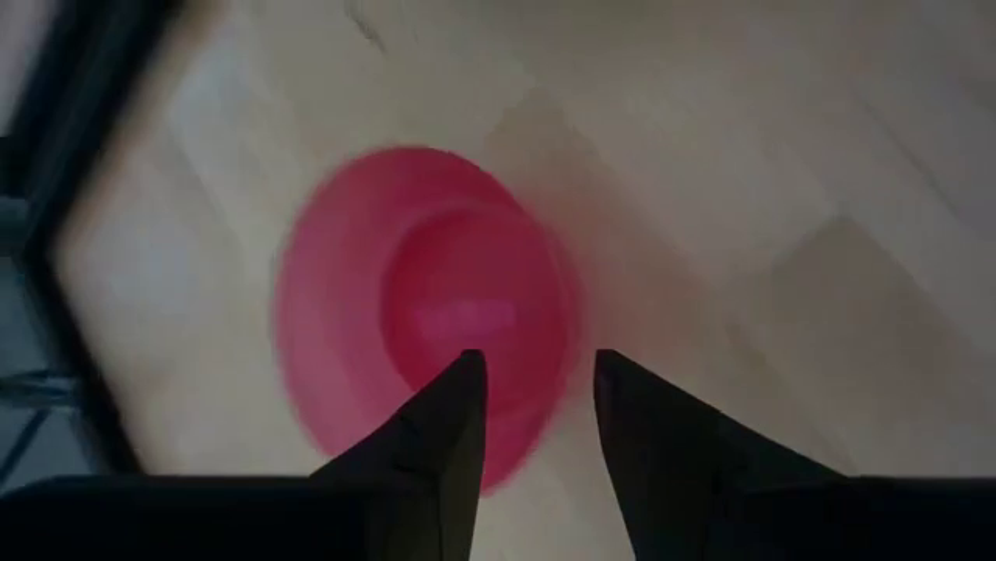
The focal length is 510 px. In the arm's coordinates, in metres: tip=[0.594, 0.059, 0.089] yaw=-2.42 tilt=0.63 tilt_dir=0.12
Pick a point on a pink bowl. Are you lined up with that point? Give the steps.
Pink bowl: pixel (427, 275)
Where the gripper would land if lowered straight down: (649, 337)
Offset right in the image ~ -0.094 m
Offset up in the image ~ 0.022 m
Image right, in the arm's axes = (cos(yaw), sin(yaw)) = (cos(-2.42), sin(-2.42)) = (-0.751, -0.661)
Image up, in the arm's axes = (-sin(yaw), cos(yaw)) = (0.661, -0.751)
Move = offset right * image right + offset up * image up = -0.094 * (-0.751, -0.661) + 0.022 * (0.661, -0.751) = (0.085, 0.046) m
New position = tip + move = (0.594, 0.059) + (0.085, 0.046) = (0.679, 0.105) m
Length of the move = sqrt(0.085**2 + 0.046**2) = 0.097 m
Lined up (within 0.02 m)? 0.097 >= 0.02, so no
